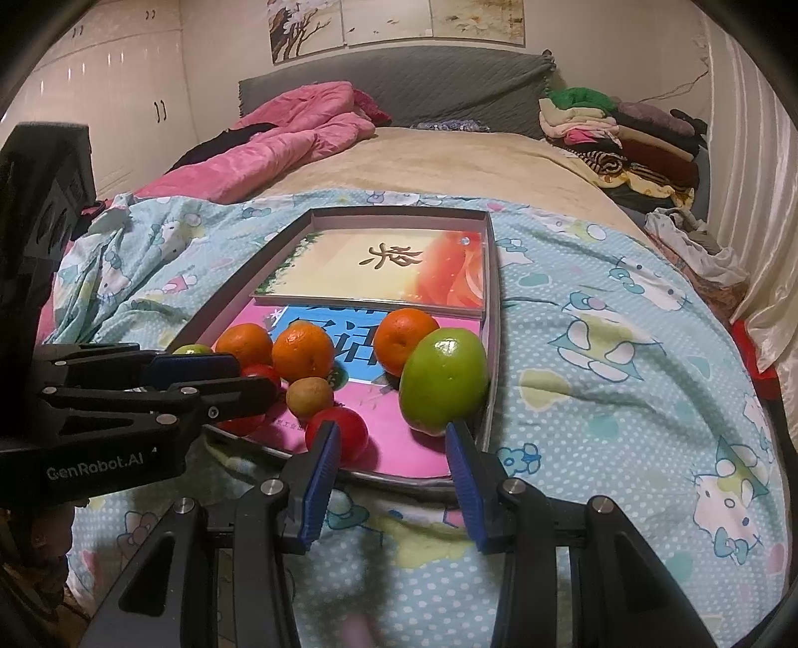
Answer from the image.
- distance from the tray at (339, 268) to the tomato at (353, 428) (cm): 18
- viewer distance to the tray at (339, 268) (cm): 27
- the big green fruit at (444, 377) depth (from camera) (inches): 5
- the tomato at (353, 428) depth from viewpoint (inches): 5
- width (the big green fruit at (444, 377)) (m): 0.04
